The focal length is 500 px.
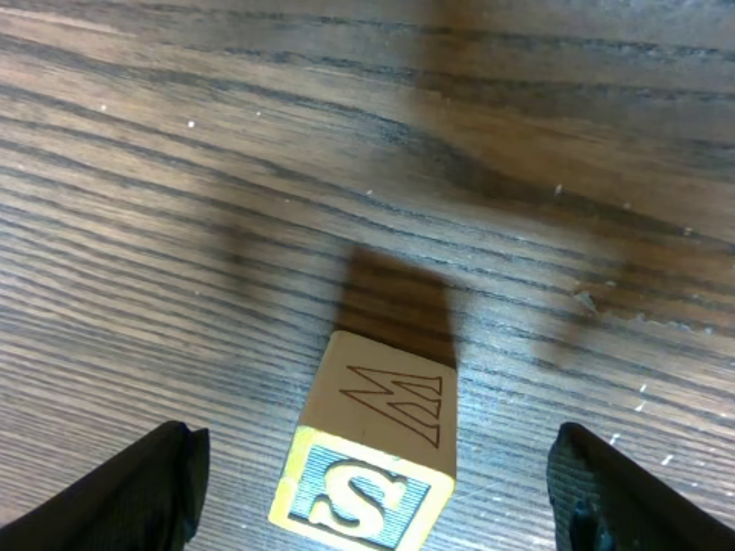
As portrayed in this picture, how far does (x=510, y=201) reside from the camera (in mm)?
93

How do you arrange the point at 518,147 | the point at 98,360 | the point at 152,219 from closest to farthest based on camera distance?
1. the point at 518,147
2. the point at 152,219
3. the point at 98,360

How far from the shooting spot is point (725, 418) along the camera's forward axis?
0.105m

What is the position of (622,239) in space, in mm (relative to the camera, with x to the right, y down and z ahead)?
(47, -7, 93)

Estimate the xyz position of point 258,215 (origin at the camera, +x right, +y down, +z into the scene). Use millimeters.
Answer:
(-23, -13, 104)

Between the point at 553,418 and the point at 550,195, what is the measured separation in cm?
5.3

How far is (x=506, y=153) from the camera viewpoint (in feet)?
0.294

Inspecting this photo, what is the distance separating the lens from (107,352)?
131 millimetres

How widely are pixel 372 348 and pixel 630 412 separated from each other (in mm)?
58

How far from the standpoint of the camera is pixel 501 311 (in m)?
0.104

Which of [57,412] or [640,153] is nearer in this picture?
[640,153]

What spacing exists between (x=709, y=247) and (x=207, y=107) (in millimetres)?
97

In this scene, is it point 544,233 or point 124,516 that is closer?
point 124,516

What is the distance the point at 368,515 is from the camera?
3.71 inches

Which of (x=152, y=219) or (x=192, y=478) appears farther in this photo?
(x=152, y=219)

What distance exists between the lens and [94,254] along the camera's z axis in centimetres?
11.7

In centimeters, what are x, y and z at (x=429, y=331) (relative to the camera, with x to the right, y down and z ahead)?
(1.4, 1.2, 10.9)

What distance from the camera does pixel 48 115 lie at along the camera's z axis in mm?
103

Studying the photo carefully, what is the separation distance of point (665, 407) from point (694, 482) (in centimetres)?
2.4

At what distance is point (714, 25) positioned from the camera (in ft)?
0.248

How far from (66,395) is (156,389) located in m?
0.031

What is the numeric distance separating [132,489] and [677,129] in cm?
10.1

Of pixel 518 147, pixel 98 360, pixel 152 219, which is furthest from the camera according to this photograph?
pixel 98 360
